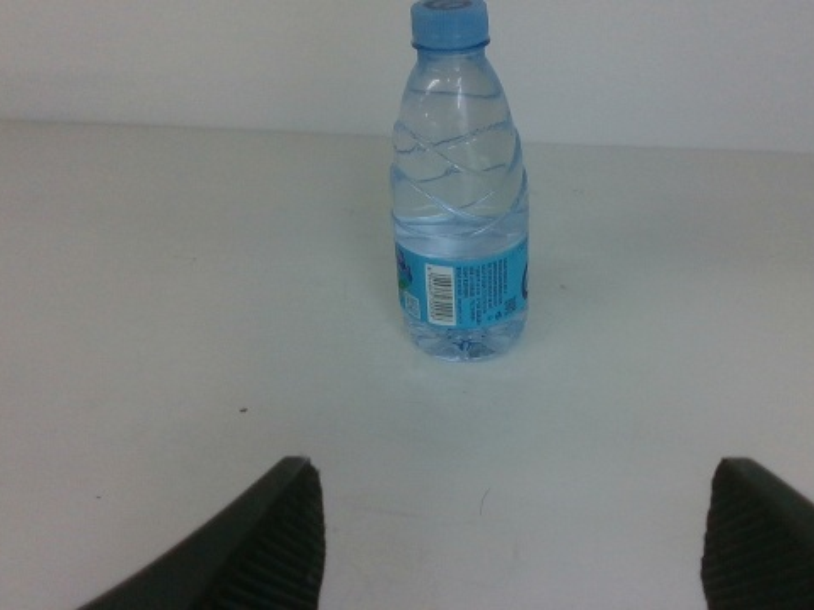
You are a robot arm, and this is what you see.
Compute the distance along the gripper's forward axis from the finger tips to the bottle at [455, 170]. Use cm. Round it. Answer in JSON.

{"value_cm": 23}

